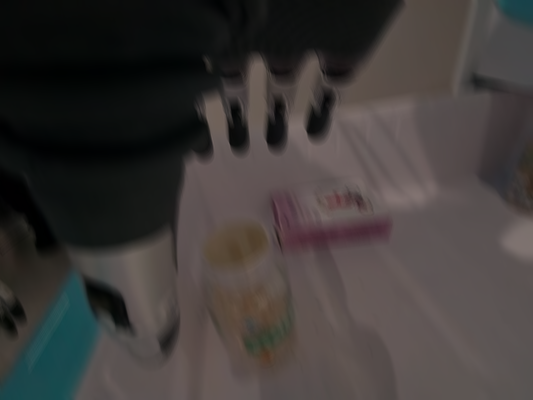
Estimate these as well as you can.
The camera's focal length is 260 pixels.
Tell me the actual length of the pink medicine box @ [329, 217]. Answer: 0.111m.
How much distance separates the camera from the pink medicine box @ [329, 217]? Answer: 0.257m.
